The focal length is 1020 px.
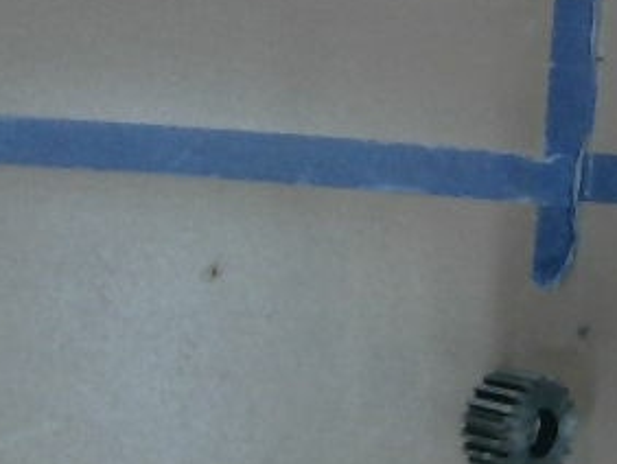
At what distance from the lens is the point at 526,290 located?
0.205 metres

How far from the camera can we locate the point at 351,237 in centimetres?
20.9

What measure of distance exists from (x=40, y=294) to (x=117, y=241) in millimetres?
20

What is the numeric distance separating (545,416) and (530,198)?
44mm

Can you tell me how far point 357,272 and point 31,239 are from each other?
0.068 meters

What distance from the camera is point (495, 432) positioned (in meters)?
0.198

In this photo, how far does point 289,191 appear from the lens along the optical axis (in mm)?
210

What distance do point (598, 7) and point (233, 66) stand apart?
0.243 ft

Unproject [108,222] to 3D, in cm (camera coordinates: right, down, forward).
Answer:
(-4.0, -0.2, 21.7)

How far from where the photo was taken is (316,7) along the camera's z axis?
0.205m

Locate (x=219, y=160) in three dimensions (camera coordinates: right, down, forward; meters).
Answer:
(-0.018, -0.015, 0.212)

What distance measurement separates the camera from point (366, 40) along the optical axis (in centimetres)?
20.4

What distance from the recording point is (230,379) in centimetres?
21.7

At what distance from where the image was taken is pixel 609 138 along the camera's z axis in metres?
0.198

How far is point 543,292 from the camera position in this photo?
204 millimetres

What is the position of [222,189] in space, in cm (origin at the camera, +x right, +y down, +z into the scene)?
(-1.7, -0.9, 21.2)

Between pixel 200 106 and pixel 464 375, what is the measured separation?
0.077 m

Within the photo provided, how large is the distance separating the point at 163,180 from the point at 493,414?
0.082m
